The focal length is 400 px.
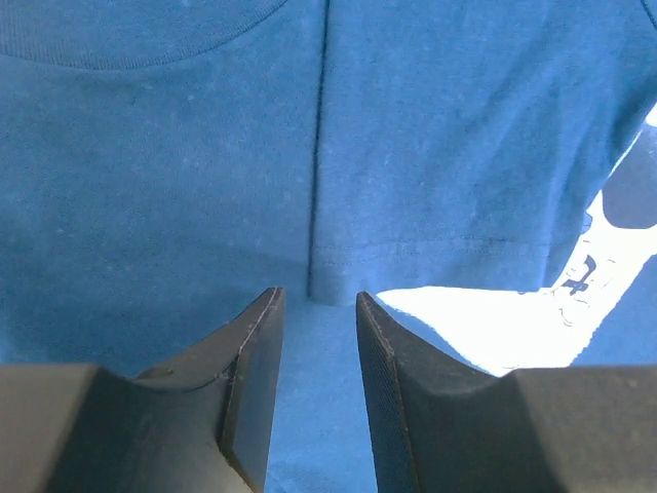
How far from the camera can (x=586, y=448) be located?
0.097 feet

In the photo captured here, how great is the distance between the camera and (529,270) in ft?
0.735

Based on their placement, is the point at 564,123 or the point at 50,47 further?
the point at 564,123

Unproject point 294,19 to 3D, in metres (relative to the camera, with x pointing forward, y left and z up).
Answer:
(0.144, 0.010, 0.084)

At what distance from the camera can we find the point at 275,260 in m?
0.170

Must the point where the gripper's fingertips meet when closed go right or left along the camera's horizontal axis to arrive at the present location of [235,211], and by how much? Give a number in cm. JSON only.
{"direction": "left", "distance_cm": 3.2}

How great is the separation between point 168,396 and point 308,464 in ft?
0.638

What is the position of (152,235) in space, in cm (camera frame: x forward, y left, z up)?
(15.0, 6.3, 0.5)

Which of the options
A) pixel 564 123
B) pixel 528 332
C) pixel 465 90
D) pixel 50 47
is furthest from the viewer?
pixel 528 332

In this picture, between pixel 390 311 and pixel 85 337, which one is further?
pixel 390 311

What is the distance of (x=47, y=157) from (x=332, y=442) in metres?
0.182

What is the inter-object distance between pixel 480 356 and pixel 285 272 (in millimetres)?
133

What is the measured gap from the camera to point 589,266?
0.792ft

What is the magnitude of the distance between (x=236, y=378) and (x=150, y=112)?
105mm

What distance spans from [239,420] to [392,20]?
153 millimetres

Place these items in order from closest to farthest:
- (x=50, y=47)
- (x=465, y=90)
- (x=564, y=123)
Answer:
(x=50, y=47) → (x=465, y=90) → (x=564, y=123)

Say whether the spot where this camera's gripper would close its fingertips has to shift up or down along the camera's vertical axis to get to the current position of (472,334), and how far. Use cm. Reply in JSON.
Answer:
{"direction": "down", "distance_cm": 2.9}

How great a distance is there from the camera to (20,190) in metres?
0.131

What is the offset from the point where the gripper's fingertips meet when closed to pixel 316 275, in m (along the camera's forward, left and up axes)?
(0.028, 0.000, 0.007)

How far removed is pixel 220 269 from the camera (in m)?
0.162

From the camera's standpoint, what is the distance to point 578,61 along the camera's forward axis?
194mm

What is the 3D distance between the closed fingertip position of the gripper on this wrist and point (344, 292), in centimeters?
3.8

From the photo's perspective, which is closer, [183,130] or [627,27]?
[183,130]

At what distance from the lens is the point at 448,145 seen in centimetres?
18.2

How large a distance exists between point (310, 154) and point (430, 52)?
66 millimetres

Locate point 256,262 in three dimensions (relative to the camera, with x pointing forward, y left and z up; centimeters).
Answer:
(16.7, 2.7, -0.5)

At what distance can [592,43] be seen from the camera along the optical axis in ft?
0.635
